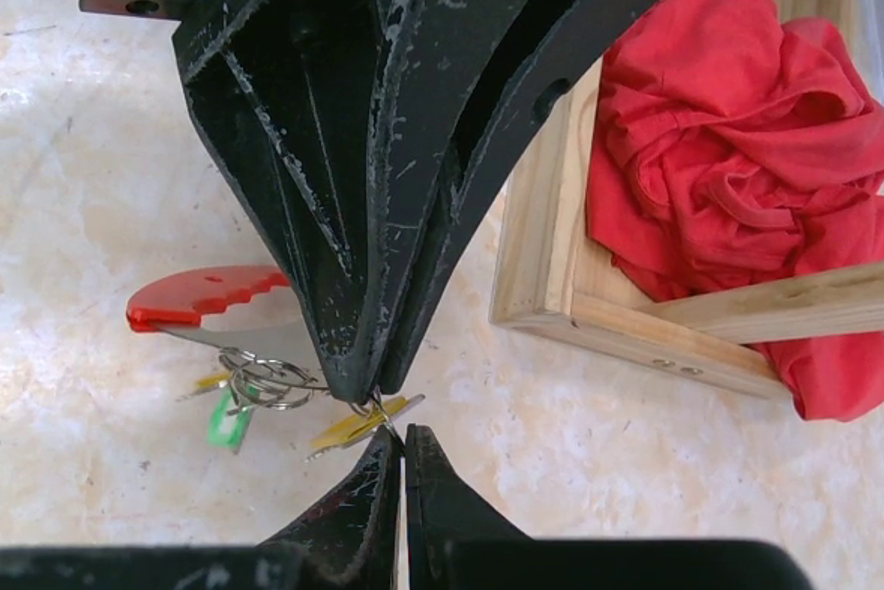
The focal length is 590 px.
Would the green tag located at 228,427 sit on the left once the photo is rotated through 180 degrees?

no

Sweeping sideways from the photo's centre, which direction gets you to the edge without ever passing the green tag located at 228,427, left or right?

right

